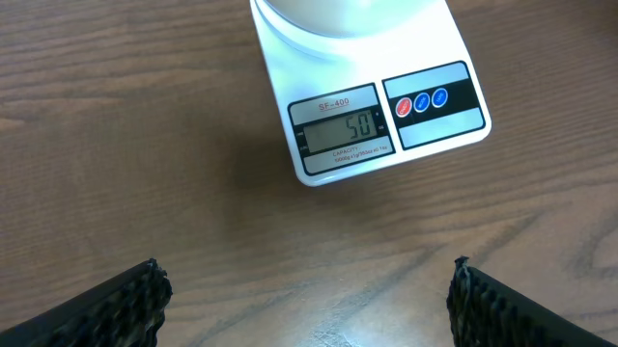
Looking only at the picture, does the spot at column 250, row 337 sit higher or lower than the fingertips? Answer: lower
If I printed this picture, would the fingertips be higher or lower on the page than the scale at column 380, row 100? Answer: lower
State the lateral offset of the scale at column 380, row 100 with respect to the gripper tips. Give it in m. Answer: right 0.052 metres
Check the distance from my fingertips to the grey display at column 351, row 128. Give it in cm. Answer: 15.1 centimetres
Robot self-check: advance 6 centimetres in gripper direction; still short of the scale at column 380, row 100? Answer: yes
